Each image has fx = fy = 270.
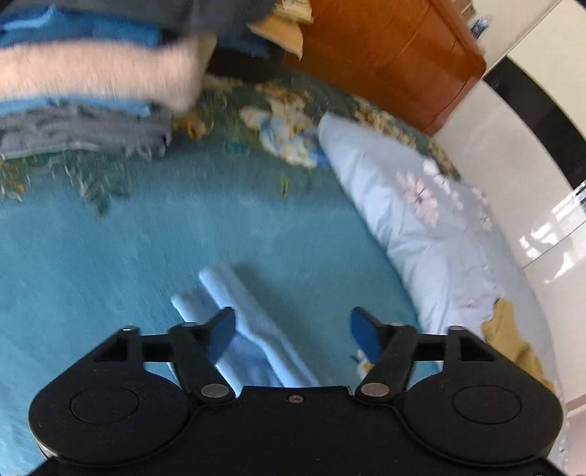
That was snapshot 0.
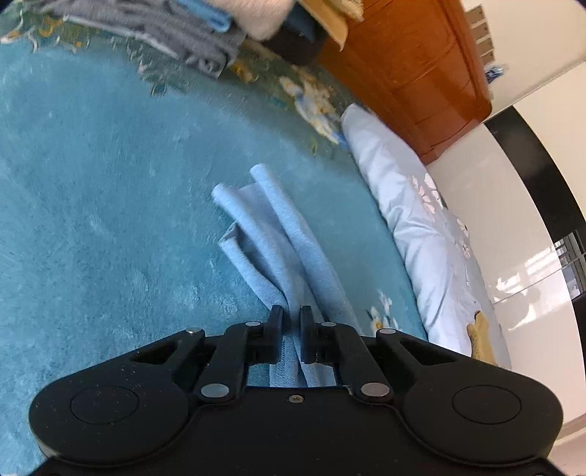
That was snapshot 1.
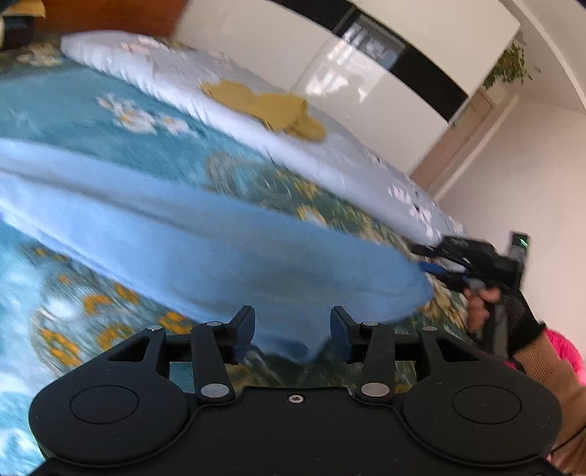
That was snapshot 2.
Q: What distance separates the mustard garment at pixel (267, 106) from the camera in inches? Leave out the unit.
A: 23.3
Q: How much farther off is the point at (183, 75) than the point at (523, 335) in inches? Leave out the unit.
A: 13.7
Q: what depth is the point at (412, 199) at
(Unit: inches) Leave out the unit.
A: 32.6
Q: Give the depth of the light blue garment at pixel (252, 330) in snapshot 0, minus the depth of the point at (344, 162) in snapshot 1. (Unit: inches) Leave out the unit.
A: -8.4
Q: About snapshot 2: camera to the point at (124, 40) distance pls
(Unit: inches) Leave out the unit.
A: 21.1
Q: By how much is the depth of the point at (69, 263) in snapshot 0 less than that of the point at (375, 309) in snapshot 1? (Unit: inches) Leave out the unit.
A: 5.1
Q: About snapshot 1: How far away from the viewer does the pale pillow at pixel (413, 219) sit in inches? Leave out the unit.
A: 15.7
